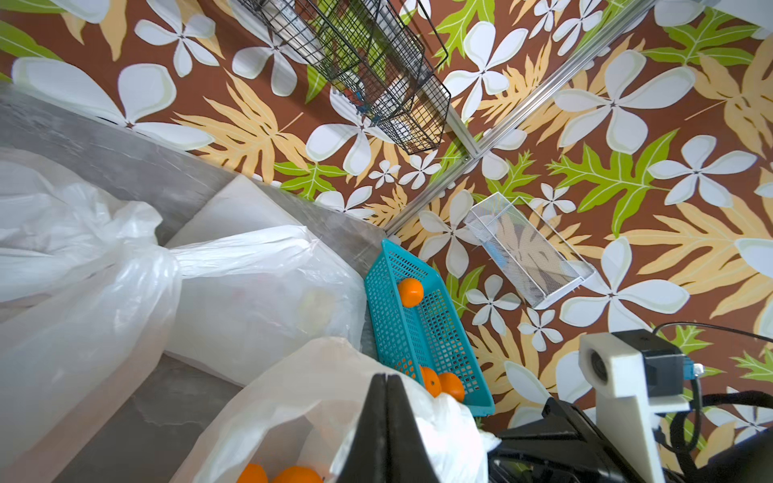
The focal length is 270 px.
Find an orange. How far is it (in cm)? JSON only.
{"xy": [412, 290], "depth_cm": 70.0}
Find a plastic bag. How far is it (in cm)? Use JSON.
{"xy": [251, 314], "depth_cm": 38.7}
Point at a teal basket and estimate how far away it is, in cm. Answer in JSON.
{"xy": [420, 334], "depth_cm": 71.5}
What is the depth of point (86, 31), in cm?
34.7
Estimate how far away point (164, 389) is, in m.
0.275
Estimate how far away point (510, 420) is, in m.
0.684
